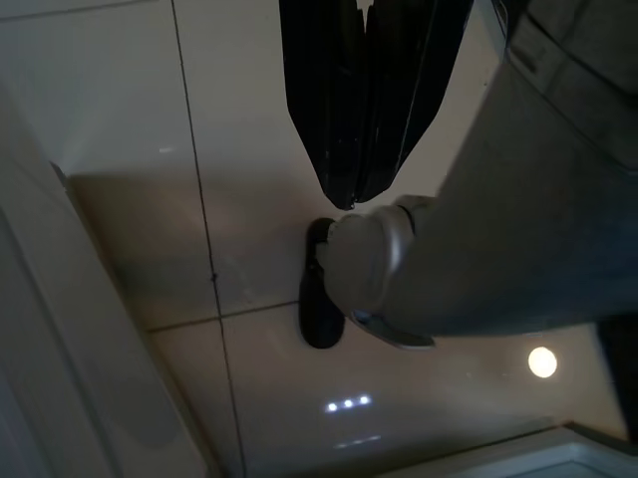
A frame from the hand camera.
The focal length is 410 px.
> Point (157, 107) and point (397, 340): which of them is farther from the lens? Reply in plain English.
Between point (157, 107) and point (397, 340), the object deeper in the scene is point (157, 107).
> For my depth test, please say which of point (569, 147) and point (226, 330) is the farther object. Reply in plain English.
Seen from the camera, of point (569, 147) and point (226, 330) the further one is point (226, 330).
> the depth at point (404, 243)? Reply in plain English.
Point (404, 243) sits 23.6 cm from the camera.
